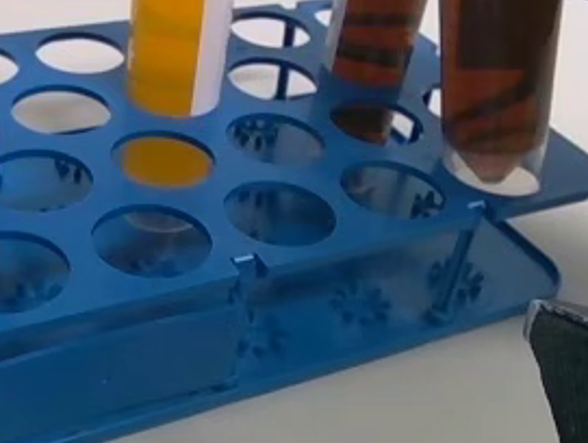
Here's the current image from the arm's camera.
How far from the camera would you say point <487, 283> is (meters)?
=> 0.27 m.
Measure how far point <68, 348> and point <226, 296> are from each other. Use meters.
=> My estimate is 0.04 m.
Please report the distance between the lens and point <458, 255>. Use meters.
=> Looks like 0.24 m.
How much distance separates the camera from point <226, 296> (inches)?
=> It's 8 in away.
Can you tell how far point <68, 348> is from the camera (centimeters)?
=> 18 cm.
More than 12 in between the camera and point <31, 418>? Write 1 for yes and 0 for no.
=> 0
